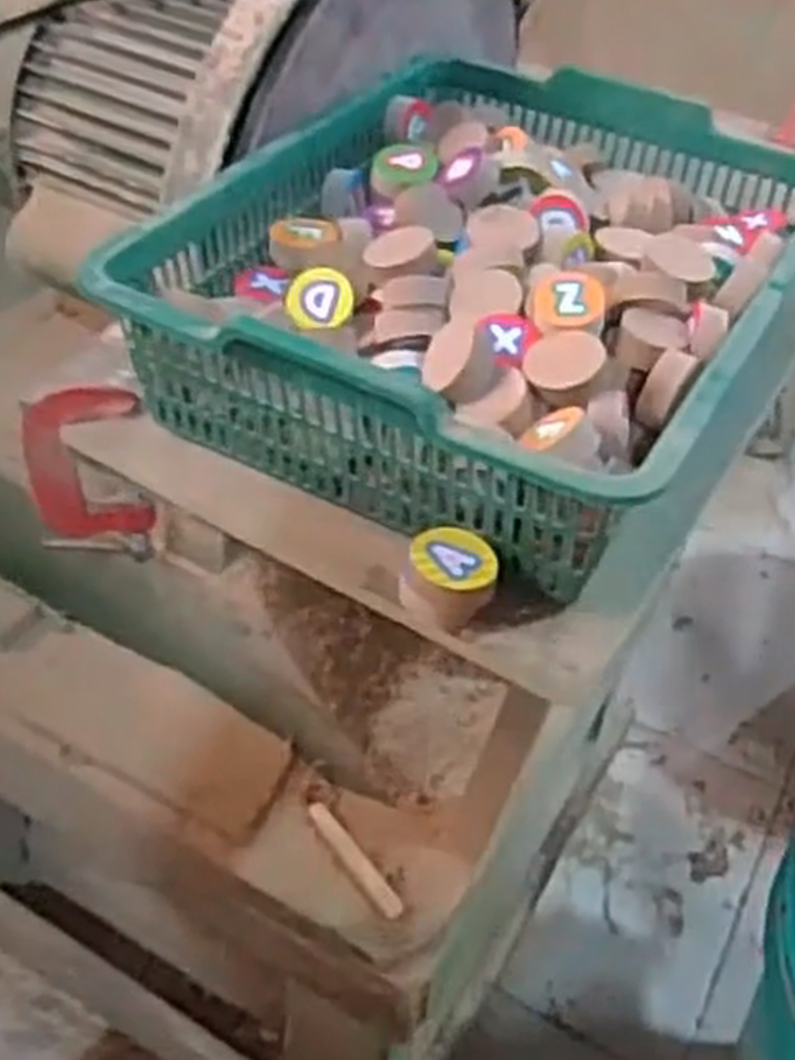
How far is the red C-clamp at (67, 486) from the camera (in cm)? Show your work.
Edge pixels: (89, 384), (88, 550)
Physical size ≈ 7.2 cm
Apparent size = √((89 - 88)² + (550 - 384)²) = 166 px
Focal length ≈ 1220 px
Distance = focal length · physical size / apparent size = 1220 · 7.2 / 166 = 52.9 cm
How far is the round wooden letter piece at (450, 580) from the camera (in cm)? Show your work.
Edge pixels: (452, 526), (452, 634)
Physical size ≈ 3.8 cm
Apparent size = 634 - 526 = 108 px
Distance = focal length · physical size / apparent size = 1220 · 3.8 / 108 = 42.9 cm
